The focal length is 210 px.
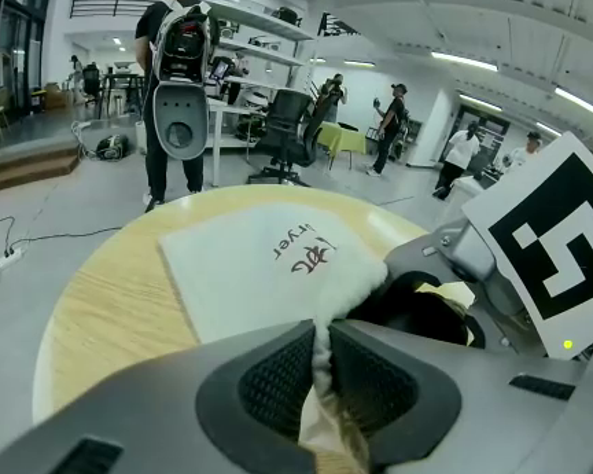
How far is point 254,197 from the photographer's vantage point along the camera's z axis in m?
0.371

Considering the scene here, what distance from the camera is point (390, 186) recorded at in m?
3.261

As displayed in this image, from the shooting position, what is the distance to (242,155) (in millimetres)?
2838

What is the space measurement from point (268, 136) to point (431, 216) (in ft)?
8.096

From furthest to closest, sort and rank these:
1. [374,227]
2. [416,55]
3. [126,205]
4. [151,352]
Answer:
[416,55]
[126,205]
[374,227]
[151,352]

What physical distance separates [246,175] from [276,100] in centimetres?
89.6

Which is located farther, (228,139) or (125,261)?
(228,139)

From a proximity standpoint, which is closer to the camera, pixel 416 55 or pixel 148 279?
pixel 148 279

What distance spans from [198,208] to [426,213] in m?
3.148

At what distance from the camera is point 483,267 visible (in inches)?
3.59

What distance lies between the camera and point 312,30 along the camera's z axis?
8.383ft

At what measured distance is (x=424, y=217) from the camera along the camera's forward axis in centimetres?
255.3

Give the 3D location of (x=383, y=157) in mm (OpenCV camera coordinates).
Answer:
(1680, -1544, 3627)

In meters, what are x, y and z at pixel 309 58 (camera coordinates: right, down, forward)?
(0.155, -2.915, 2.708)

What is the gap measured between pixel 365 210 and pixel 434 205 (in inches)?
136.42

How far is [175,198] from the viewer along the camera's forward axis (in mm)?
1646

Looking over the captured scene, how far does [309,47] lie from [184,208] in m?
3.841

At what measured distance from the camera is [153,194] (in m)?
1.410

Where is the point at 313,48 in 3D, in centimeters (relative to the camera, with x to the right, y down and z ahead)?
(21.5, -304.9, 260.8)

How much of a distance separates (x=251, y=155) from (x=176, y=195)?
60.01 inches

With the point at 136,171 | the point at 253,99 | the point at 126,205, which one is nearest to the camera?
the point at 126,205

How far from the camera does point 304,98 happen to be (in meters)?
2.110

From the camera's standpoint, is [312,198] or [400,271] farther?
[312,198]
